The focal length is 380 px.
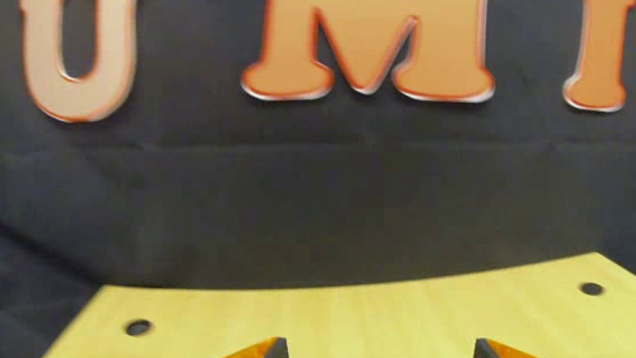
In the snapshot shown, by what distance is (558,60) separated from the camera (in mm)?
507

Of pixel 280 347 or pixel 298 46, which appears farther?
pixel 298 46

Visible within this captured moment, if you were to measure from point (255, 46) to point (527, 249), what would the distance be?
67.0cm

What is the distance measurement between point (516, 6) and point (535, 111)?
21.0cm

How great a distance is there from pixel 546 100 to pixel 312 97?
0.402 m

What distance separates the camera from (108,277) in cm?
64.4

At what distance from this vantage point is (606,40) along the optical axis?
1.594 feet

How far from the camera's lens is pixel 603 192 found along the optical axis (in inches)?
24.52

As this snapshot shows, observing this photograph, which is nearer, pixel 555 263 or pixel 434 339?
pixel 434 339

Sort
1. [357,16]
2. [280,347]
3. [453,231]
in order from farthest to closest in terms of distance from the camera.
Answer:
1. [453,231]
2. [357,16]
3. [280,347]

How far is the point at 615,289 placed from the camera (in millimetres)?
523

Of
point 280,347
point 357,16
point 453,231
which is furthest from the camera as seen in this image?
point 453,231

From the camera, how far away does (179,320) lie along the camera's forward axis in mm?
575

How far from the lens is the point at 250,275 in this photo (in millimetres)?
647

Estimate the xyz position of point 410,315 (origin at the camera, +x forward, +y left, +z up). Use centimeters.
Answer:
(56.2, -14.8, -26.1)

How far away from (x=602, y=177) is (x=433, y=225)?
40.2cm

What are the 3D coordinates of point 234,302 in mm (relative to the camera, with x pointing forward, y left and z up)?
(634, 161, -253)

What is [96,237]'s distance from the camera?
0.612m

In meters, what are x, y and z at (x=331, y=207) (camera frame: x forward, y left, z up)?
(0.597, -0.021, -0.053)

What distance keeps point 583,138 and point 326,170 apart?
1.632 ft

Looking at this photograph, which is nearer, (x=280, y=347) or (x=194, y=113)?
(x=280, y=347)

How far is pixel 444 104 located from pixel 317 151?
213 millimetres

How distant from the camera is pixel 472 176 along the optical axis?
589mm
